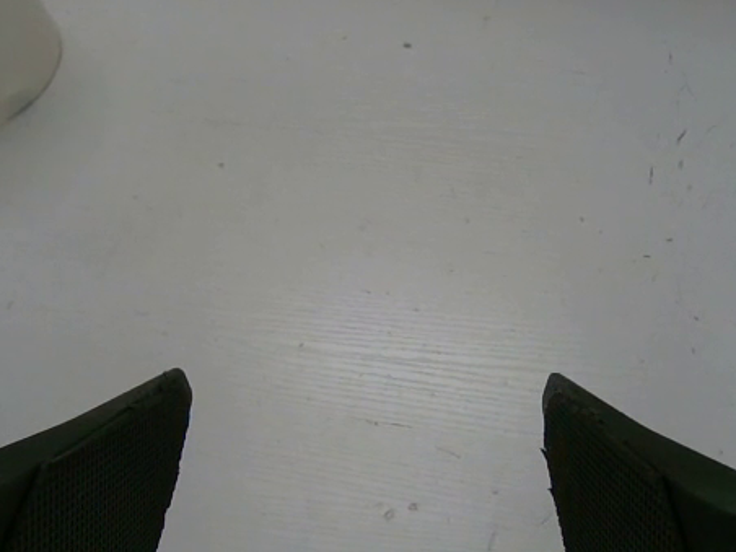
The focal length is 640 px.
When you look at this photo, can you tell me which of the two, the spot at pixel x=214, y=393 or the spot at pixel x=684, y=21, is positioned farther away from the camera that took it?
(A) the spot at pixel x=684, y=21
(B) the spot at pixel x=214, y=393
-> A
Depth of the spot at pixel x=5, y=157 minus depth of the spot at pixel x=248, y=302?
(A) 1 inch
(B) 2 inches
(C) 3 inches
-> C
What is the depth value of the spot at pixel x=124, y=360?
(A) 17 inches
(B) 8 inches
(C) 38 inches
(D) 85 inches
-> A
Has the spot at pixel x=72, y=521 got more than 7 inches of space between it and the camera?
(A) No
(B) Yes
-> A
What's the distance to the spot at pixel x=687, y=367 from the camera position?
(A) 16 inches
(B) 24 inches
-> A
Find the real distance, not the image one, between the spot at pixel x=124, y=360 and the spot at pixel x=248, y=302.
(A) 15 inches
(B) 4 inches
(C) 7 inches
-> B
